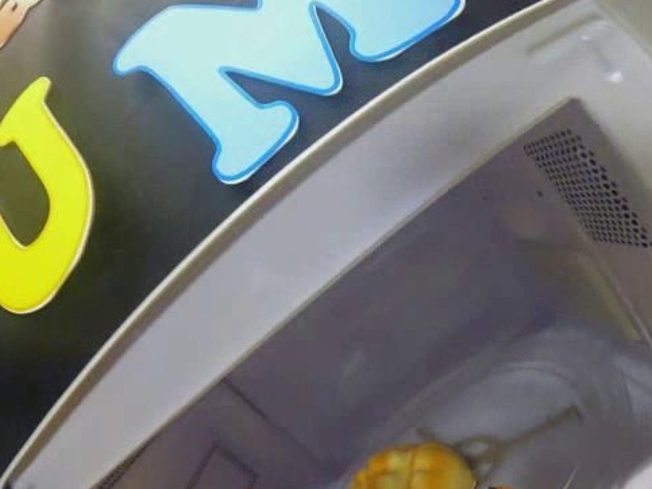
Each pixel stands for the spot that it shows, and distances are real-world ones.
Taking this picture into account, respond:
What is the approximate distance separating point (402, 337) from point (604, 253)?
0.652 feet

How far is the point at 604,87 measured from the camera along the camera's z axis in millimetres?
101

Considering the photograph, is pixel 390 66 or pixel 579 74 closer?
pixel 579 74

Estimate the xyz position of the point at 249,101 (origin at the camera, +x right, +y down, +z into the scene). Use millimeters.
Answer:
(-86, -182, 461)

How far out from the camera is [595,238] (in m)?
0.16

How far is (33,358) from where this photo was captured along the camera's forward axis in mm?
509

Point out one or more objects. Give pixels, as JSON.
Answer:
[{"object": "glass turntable", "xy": [578, 430]}]

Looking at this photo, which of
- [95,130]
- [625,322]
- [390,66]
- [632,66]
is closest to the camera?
[632,66]

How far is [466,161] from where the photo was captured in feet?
0.36

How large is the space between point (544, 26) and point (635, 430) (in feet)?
0.66

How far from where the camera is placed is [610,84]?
10.0 centimetres

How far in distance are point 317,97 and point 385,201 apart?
37.6cm

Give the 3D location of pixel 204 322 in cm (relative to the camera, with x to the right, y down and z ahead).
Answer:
(-3.4, 2.4, 11.9)

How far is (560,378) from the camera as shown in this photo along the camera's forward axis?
22.7 centimetres

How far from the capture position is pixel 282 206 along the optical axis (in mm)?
114

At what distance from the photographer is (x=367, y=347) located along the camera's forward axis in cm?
34.0

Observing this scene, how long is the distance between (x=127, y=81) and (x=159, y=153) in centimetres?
13.0

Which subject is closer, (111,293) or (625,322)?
(625,322)
